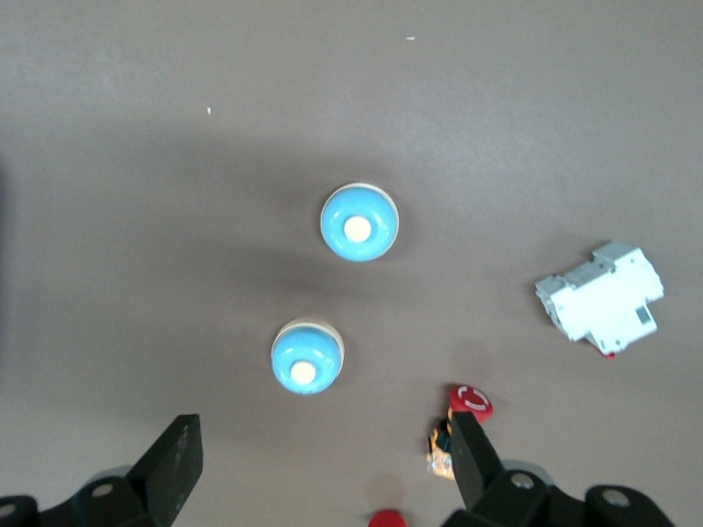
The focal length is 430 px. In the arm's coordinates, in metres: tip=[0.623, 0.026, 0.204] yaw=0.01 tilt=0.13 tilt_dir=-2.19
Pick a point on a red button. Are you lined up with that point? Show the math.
Red button: at (465, 397)
Going straight down, the gripper lands at: (358, 281)
Offset right in the picture ≈ 0.092 m
Offset up in the picture ≈ -0.099 m
Picture right, in the arm's axes = (cos(yaw), sin(yaw)) = (cos(0.01), sin(0.01)) = (1.000, 0.010)
Picture up, in the arm's axes = (-sin(yaw), cos(yaw)) = (-0.010, 1.000)
Move = offset right × picture right + offset up × picture up = 0.092 × (1.000, 0.010) + (-0.099) × (-0.010, 1.000) = (0.093, -0.098) m
Target = tip + move = (0.623, 0.026) + (0.093, -0.098) = (0.716, -0.072) m
Distance to move = √(0.093² + (-0.098)²) = 0.135 m
Lined up (within 0.02 m)? 0.135 ≥ 0.02, so no
